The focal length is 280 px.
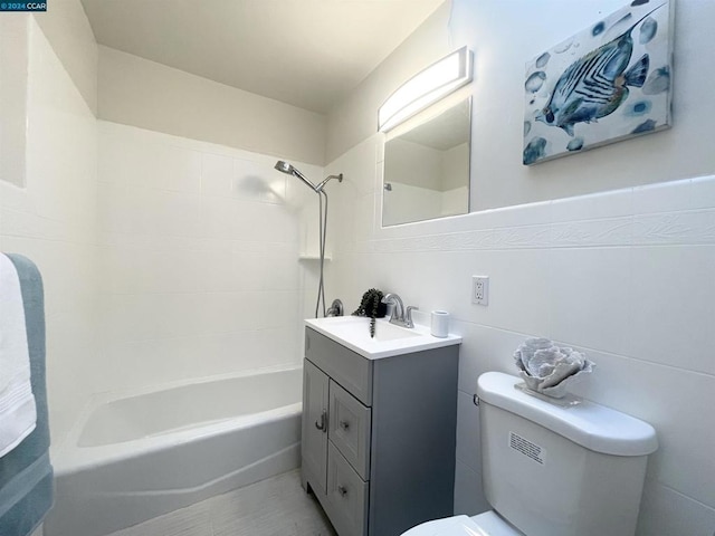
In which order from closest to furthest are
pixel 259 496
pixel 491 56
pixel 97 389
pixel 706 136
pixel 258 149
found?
1. pixel 706 136
2. pixel 491 56
3. pixel 259 496
4. pixel 97 389
5. pixel 258 149

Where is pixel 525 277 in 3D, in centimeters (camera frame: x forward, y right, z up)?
(94, 56, -3)

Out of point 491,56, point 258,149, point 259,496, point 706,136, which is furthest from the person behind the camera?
point 258,149

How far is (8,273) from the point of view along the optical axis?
0.65 meters

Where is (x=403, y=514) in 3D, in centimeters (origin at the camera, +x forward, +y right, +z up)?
(102, 17, -89)

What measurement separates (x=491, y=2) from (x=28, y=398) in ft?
6.08

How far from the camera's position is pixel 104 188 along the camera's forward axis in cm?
162

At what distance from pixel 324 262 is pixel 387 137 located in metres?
1.06

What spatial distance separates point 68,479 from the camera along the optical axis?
1097 mm

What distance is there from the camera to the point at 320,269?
2312 mm

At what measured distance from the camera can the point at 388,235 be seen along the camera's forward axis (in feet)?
5.12

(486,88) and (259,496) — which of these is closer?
(486,88)

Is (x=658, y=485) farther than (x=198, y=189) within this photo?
No

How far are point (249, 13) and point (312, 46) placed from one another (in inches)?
13.2

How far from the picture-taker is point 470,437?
1.09m

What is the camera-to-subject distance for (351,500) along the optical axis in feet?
3.37

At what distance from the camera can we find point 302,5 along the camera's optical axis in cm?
131

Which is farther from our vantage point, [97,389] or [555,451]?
[97,389]

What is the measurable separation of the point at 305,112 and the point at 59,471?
7.97 feet

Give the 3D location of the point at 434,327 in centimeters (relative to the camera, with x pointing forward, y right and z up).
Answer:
(115, 31, -24)

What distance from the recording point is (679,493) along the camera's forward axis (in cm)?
65

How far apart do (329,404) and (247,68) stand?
200 centimetres

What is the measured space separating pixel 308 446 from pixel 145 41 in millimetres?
2334
